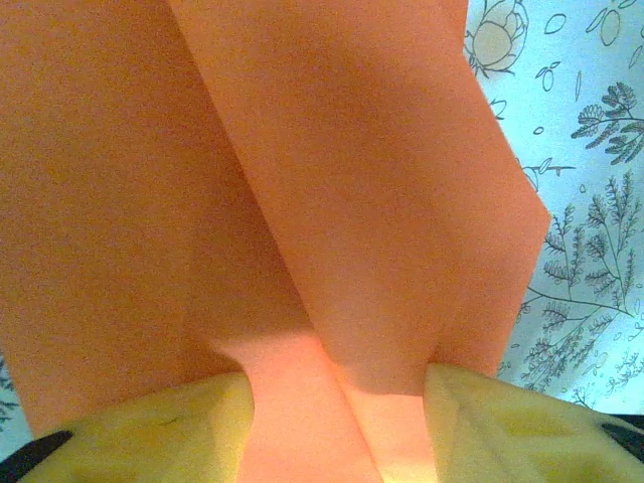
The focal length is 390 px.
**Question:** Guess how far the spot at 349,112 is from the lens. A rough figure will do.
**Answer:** 8 centimeters

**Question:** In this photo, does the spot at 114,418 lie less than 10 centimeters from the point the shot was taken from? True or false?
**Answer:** true

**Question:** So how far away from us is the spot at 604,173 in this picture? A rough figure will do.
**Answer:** 14 centimeters

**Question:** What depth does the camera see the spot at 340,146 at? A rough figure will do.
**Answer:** 8 centimeters

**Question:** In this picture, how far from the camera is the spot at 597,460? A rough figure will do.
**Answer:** 6 centimeters

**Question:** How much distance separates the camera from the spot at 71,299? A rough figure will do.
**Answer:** 7 centimeters

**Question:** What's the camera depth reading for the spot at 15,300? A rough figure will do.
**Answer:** 6 centimeters

